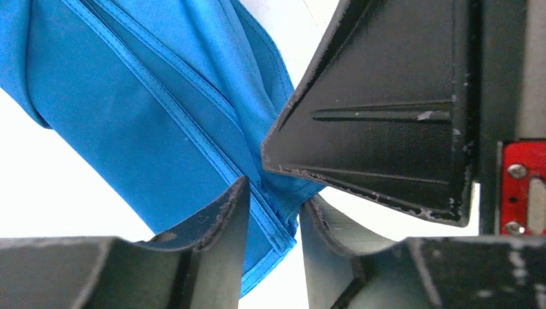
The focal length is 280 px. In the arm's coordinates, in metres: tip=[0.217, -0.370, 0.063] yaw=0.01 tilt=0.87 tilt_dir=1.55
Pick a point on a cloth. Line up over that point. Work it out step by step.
Cloth: at (152, 78)
Spot straight below the gripper: (270, 180)
Error right in the image ≈ -0.082 m
Error up in the image ≈ 0.072 m
Image right, in the arm's axes = (cos(yaw), sin(yaw)) = (cos(0.01), sin(0.01)) = (1.000, 0.010)
Image up, in the arm's axes = (-sin(yaw), cos(yaw)) = (-0.010, 1.000)
Move = error right * image right + error up * image up = -0.082 * (1.000, 0.010) + 0.072 * (-0.010, 1.000) = (-0.083, 0.071) m
New position = tip + move = (0.217, -0.370) + (-0.083, 0.071) = (0.134, -0.299) m
Length of the move = sqrt((-0.083)^2 + 0.071^2) = 0.109 m
Already lined up (within 0.02 m)? 0.109 >= 0.02, so no
